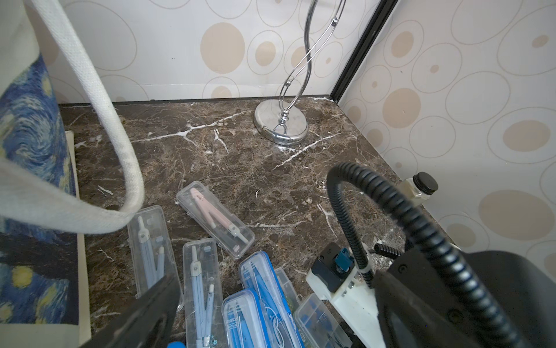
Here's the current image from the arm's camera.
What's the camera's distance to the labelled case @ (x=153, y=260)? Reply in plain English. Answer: It's 25.4 centimeters away.
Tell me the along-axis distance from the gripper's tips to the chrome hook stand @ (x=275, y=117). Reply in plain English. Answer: 42.8 centimeters along the approach axis.
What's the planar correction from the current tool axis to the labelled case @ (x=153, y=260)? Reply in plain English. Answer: Move the gripper 15.9 centimeters to the left and 12.1 centimeters down.
